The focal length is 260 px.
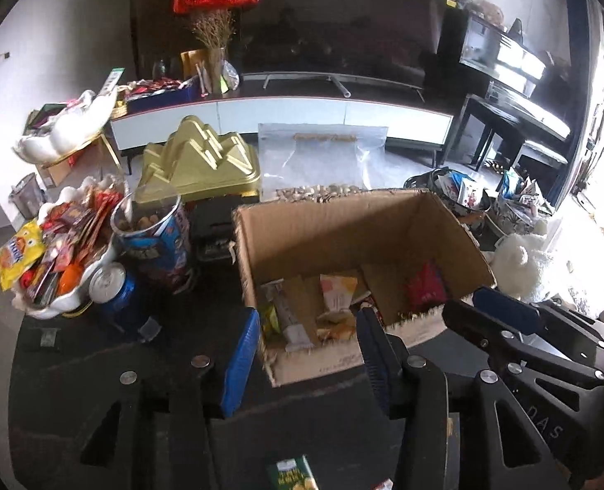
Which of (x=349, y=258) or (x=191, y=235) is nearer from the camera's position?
(x=191, y=235)

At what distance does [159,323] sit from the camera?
0.290m

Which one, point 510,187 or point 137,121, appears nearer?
point 510,187

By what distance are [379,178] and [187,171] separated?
32.5 cm

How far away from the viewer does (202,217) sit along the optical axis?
0.330 metres

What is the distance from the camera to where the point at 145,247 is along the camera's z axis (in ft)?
0.822

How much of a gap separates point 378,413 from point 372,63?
5.343ft

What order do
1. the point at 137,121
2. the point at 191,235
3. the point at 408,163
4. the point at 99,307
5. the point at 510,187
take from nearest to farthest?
the point at 99,307
the point at 191,235
the point at 510,187
the point at 137,121
the point at 408,163

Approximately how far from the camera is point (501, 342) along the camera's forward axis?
3.24 inches

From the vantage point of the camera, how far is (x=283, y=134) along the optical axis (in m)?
0.352

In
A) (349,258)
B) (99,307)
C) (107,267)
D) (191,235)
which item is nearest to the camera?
(99,307)

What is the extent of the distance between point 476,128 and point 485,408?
7.080 ft

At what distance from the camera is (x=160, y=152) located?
330 millimetres

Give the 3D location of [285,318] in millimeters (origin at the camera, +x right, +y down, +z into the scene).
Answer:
(-21, 92, 310)

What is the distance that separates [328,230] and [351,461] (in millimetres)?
279

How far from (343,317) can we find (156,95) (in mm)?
1333

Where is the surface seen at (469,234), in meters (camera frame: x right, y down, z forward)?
(0.181, -0.012, 0.233)

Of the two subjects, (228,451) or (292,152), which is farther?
(292,152)

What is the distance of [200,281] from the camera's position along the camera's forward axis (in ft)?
1.171

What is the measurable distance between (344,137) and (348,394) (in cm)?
35.9

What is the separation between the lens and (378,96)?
1176 millimetres

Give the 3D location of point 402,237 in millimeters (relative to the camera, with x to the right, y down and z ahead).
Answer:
(145, -12, 346)

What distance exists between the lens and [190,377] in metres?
0.068
